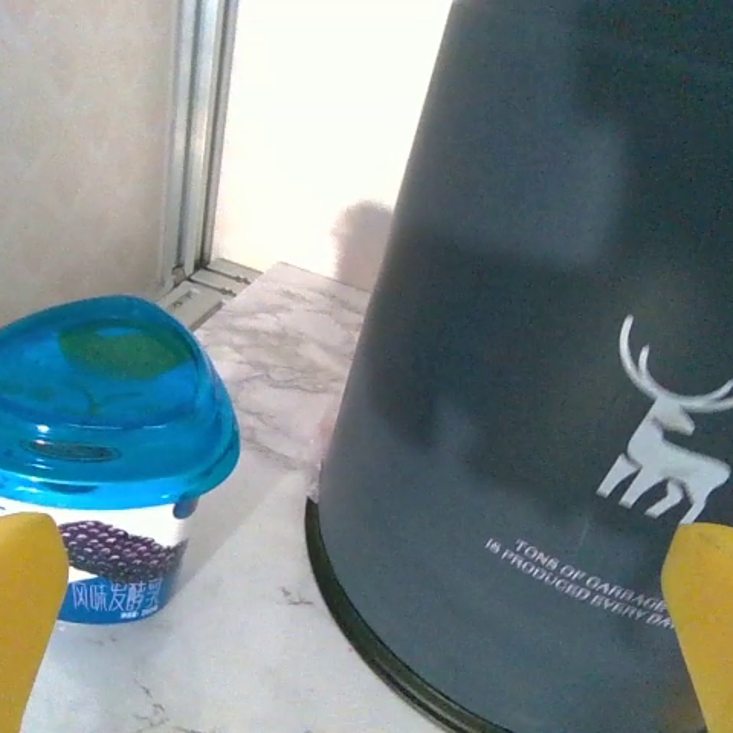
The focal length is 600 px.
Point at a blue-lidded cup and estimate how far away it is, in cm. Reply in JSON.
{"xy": [84, 416], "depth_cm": 19.1}
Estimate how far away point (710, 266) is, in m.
0.133
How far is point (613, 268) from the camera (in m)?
0.145
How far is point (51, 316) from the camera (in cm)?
22.0
